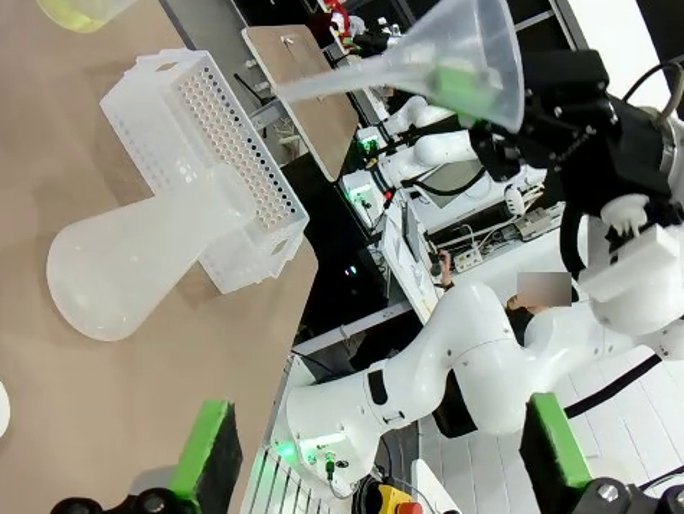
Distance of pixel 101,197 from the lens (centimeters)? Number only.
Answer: 47.6
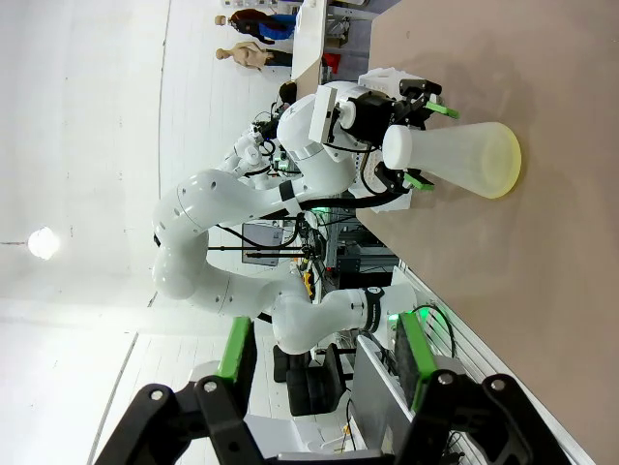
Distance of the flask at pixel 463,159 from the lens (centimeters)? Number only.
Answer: 39.1
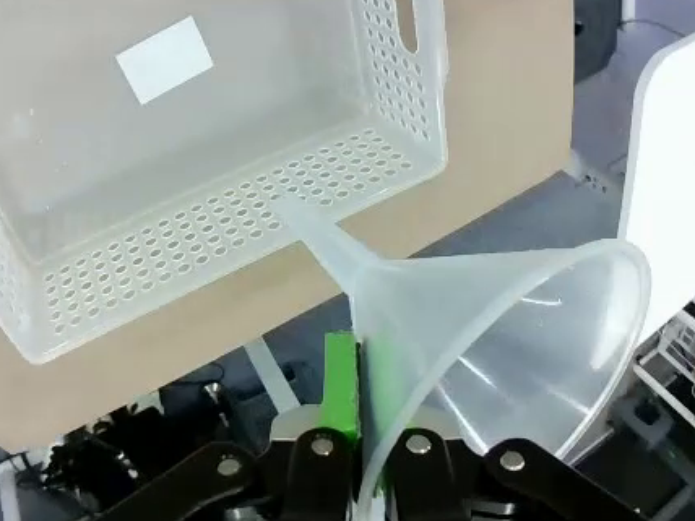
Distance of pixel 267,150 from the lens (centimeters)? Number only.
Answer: 39.5
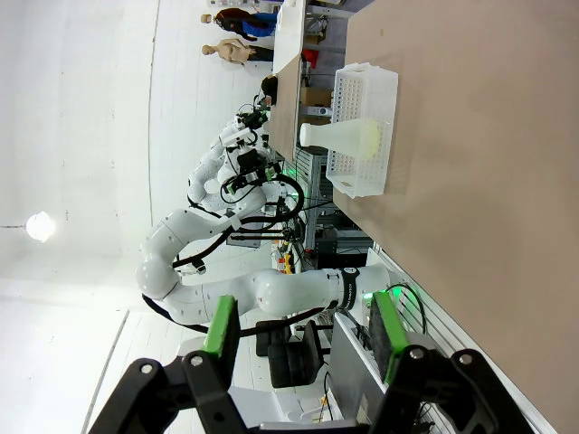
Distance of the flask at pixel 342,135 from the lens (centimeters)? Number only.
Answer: 78.2
